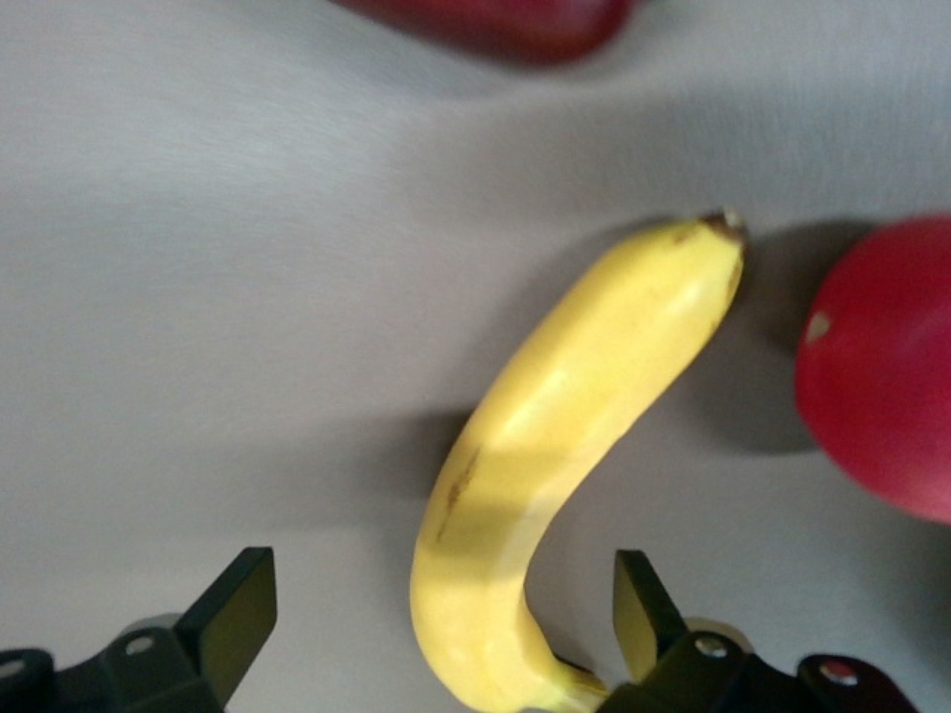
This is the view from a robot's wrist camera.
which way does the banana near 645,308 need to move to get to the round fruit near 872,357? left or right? Right
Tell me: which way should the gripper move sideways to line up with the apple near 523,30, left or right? Right
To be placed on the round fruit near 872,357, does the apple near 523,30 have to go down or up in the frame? Down
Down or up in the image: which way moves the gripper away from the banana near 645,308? Down
